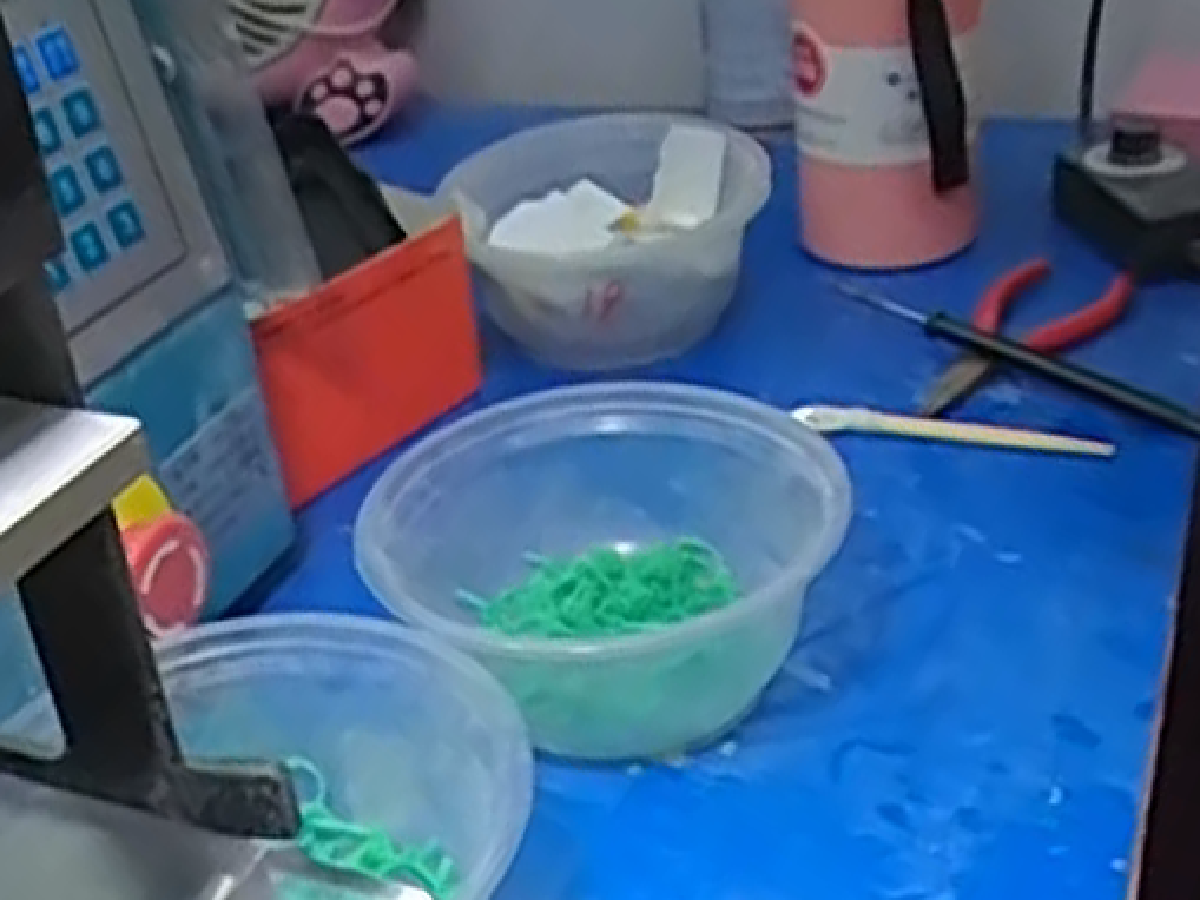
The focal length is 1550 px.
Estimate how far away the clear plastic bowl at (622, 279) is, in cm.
65.5
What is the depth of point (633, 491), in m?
0.423
